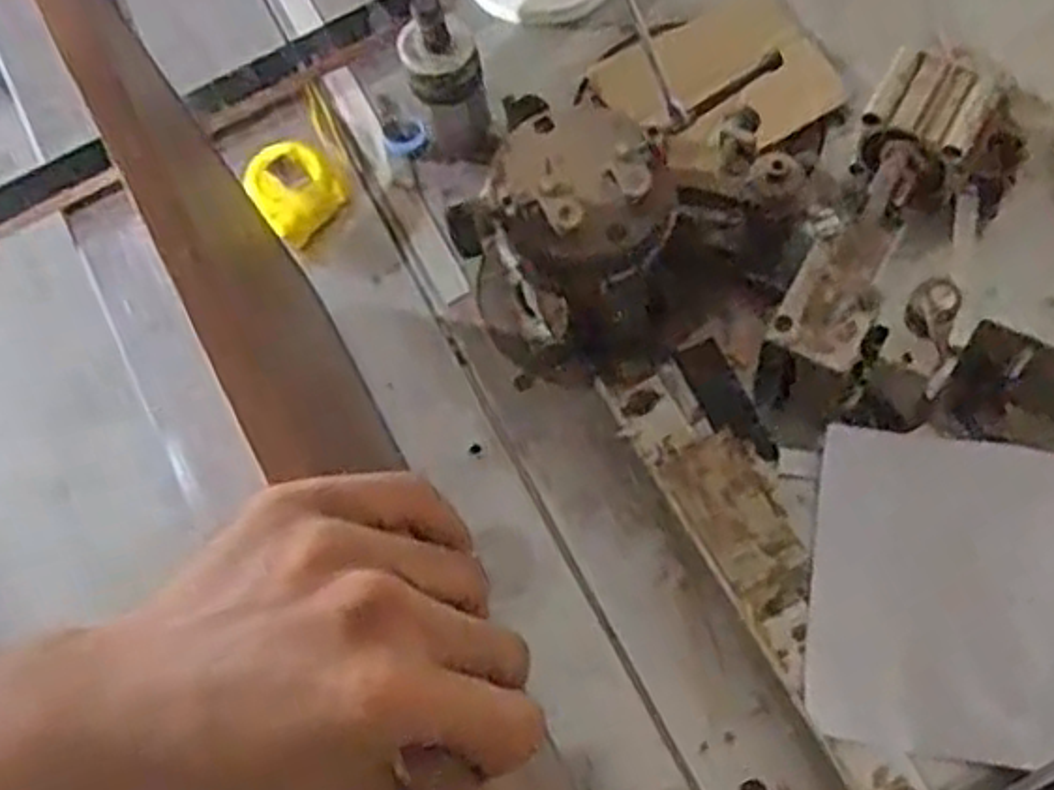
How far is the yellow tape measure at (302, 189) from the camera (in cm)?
84.2
